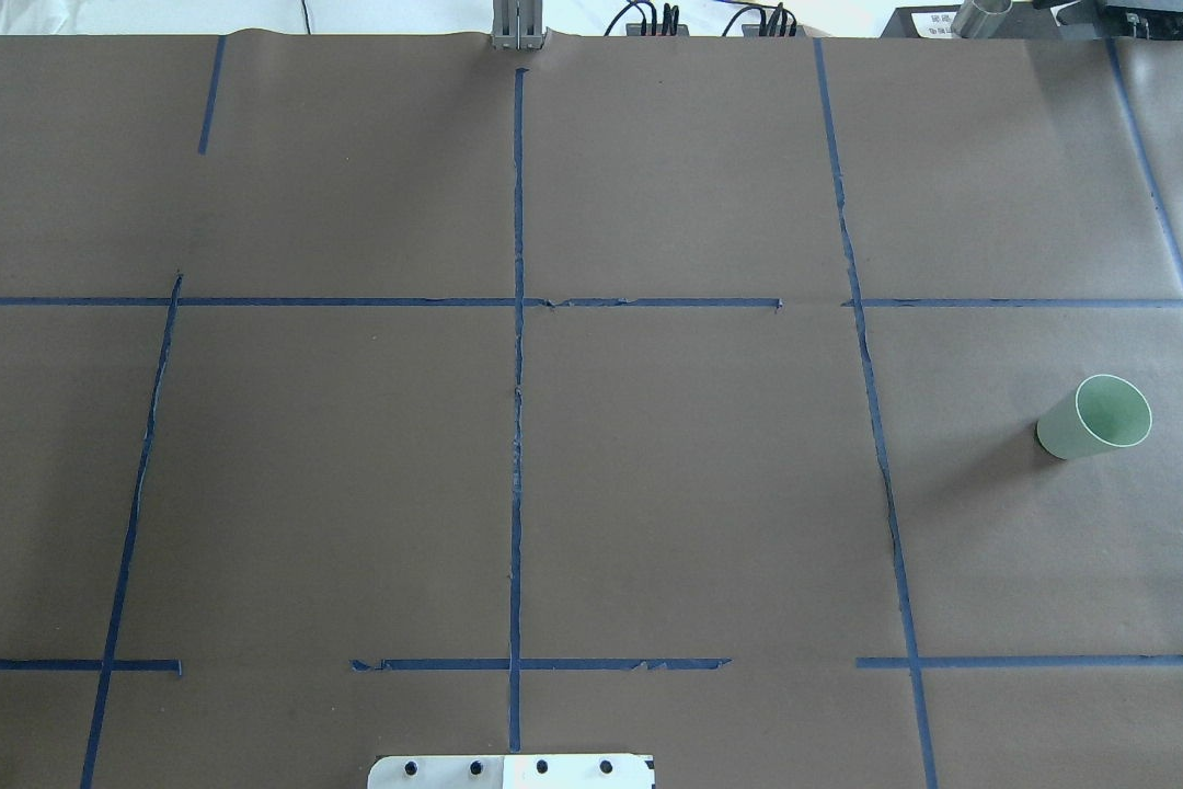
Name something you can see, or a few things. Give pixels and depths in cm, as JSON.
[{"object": "metal cup", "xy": [978, 19], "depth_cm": 106.8}, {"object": "aluminium frame post", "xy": [517, 24], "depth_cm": 98.9}]
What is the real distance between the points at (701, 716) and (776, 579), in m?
0.158
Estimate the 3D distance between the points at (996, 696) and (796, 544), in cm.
23.6
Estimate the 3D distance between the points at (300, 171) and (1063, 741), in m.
1.044
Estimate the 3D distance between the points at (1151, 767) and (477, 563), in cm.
68.3
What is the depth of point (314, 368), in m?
0.867
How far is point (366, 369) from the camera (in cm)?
86.7
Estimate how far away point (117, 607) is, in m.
0.771
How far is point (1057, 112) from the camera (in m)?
0.997
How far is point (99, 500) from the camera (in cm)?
81.4
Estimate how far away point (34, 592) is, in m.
0.774
